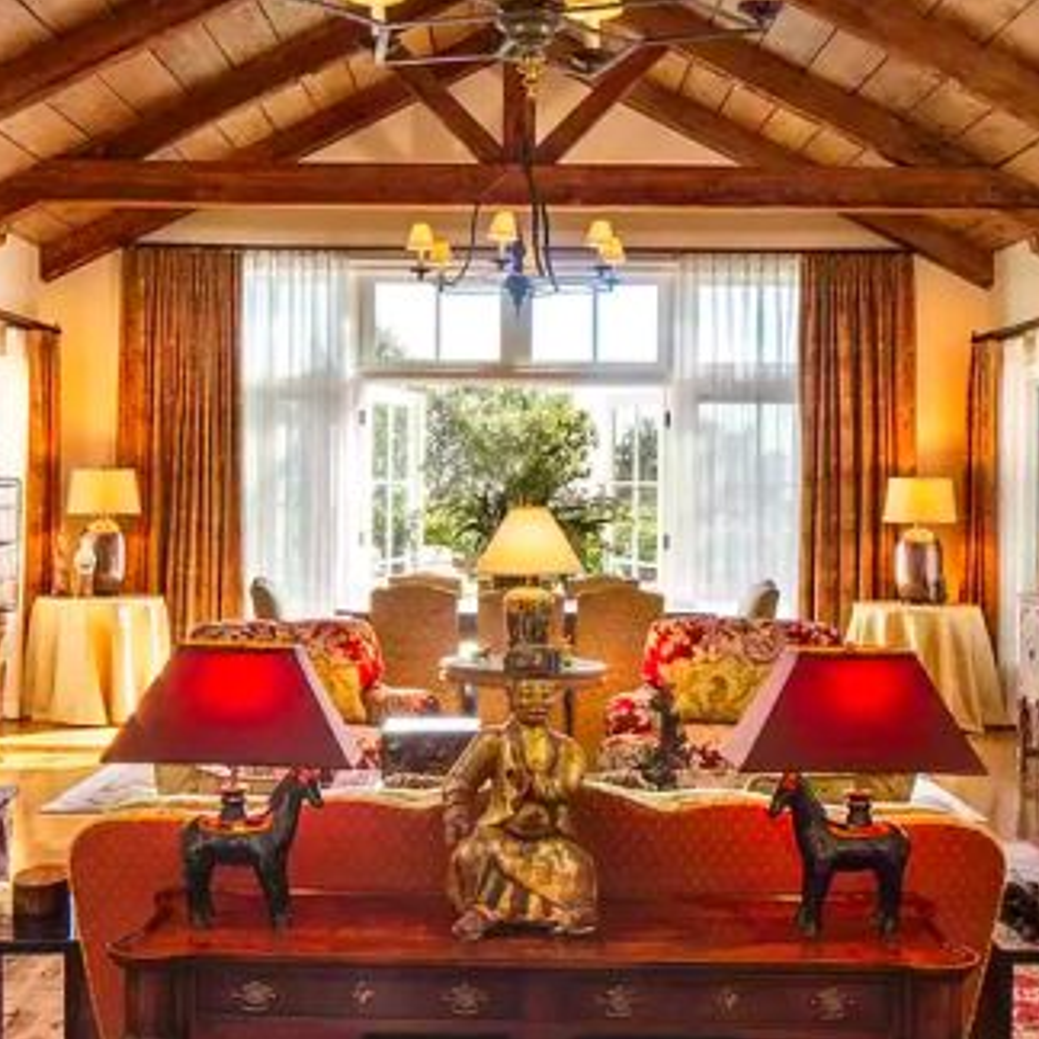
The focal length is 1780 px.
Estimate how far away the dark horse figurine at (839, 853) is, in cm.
279.7
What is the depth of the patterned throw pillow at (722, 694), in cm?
669.1
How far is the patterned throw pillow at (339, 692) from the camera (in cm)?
678.5
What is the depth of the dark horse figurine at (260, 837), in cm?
280.9
